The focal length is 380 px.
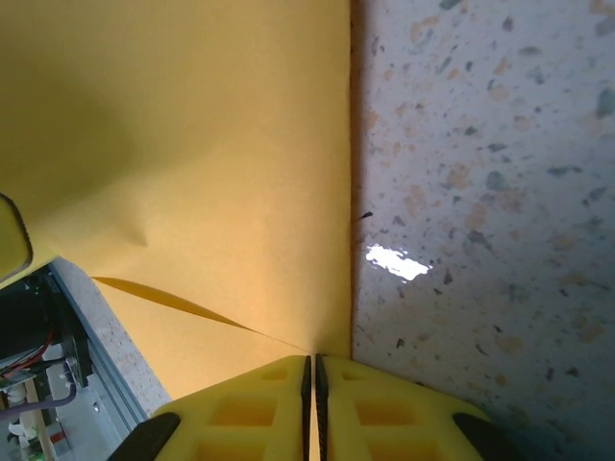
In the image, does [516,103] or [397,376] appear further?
[397,376]

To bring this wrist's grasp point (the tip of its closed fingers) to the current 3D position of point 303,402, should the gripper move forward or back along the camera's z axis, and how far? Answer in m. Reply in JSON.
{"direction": "back", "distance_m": 0.025}

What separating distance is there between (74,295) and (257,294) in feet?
1.030

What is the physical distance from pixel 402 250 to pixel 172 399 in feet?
0.516

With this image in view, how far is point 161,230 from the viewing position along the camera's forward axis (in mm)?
125

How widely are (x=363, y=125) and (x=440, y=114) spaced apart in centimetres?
1.6

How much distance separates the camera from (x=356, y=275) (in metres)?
0.082

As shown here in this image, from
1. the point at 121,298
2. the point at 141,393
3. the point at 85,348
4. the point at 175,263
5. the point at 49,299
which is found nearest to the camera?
the point at 175,263

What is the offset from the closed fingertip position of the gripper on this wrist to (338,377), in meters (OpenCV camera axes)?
(0.005, -0.006, -0.017)

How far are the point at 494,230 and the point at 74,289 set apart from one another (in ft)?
1.216

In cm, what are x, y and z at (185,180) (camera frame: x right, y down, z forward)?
(-3.5, -1.6, 10.7)

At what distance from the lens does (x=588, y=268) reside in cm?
5.1

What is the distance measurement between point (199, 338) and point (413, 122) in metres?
0.110

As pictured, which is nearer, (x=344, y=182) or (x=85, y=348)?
(x=344, y=182)

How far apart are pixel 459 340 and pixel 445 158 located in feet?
0.106

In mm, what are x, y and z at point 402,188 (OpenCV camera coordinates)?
(17, -8, 69)

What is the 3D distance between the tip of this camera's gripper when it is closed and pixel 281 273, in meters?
0.026

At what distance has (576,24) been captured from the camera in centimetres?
4.6

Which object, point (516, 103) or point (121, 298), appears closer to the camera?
point (516, 103)

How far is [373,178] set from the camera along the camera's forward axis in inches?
2.88

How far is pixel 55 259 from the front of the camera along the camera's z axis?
379 millimetres

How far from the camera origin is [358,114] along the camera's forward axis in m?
0.072

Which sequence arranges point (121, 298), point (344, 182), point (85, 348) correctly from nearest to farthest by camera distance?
1. point (344, 182)
2. point (121, 298)
3. point (85, 348)

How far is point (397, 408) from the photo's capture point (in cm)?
6.9

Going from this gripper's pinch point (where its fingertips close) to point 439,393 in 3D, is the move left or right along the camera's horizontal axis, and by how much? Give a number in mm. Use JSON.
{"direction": "right", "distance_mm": 23}

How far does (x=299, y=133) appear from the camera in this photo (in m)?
0.078

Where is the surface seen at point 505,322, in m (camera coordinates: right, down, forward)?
(0.032, 0.014, 0.060)
